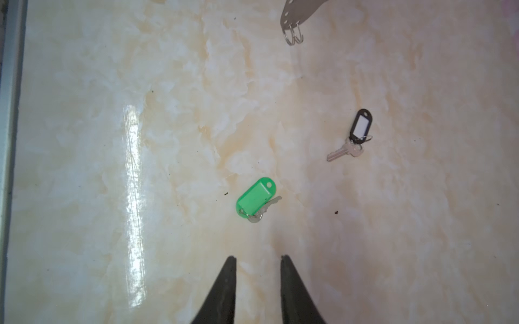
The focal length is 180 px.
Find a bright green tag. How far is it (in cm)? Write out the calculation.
Location: (260, 192)
Edges: (238, 213), (273, 181)
Size in pixels = √((273 − 238)² + (213 − 181)²) = 47 px
Real size ≈ 4.8 cm
Distance from the camera = focal length × real size ÷ size in pixels = 180 × 4.8 ÷ 47 = 18.4 cm
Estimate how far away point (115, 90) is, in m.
0.180
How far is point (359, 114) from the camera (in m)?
0.232
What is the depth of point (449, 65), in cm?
28.4
